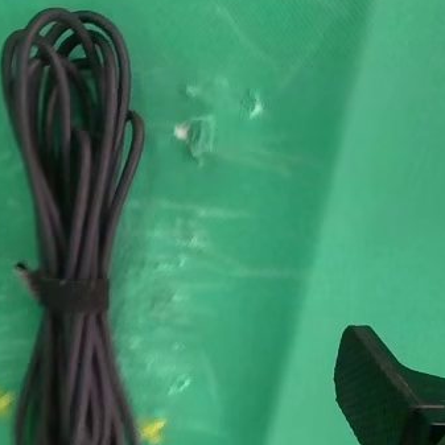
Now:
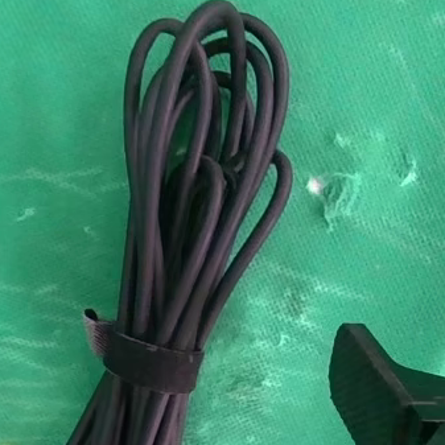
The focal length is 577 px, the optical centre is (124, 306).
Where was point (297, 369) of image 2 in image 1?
[199, 282]
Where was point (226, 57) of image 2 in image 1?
[80, 47]
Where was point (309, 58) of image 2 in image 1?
[151, 32]
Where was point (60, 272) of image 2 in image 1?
out of view
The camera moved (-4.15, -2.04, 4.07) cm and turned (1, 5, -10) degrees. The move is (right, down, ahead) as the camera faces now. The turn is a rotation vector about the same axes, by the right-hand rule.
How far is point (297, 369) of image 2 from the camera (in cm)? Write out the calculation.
In image 1: (199, 282)
Lens distortion: small
Without the rotation = (199, 282) rotated by (-1, -5, 10) degrees = (151, 301)
Disparity in x = 151 - 297 = -146 px
Pixels from centre = 151 - 124 = 27 px
Depth = (focal length * move right - pixels from centre * move ahead) / disparity = (577 * (-4.15) - 27 * 4.07) / (-146) = (-2394.55 - 109.89) / (-146) = -2504.44 / (-146) = 17.2 cm
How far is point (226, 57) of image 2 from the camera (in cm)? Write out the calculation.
In image 1: (80, 47)
Lens distortion: small
Without the rotation = (80, 47) rotated by (-1, -5, 10) degrees = (75, 49)
Disparity in x = 75 - 226 = -151 px
Pixels from centre = 75 - 124 = -49 px
Depth = (focal length * move right - pixels from centre * move ahead) / disparity = (577 * (-4.15) - (-49) * 4.07) / (-151) = (-2394.55 - (-199.43)) / (-151) = -2195.12 / (-151) = 14.5 cm
